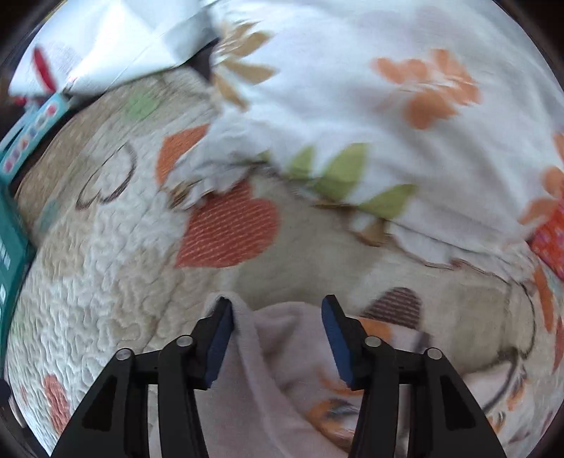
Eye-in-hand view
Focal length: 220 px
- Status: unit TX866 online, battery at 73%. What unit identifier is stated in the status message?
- TX866
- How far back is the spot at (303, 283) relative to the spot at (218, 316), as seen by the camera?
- 0.060 m
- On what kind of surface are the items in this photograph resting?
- A pale, printed fabric surface
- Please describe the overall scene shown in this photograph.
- Two black gripper fingers reach in from the bottom of the view, close to a rumpled, light-coloured cloth. Around them lie pale fabrics with printed motifs, including orange flowers, green leaves and a red heart. Part of a teal object is visible at the left edge.
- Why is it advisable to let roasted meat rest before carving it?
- Resting allows the juices to redistribute, so that the meat remains moist when it is carved.
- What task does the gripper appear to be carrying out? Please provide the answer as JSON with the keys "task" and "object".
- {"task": "manipulating fabric", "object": "light-coloured cloth"}
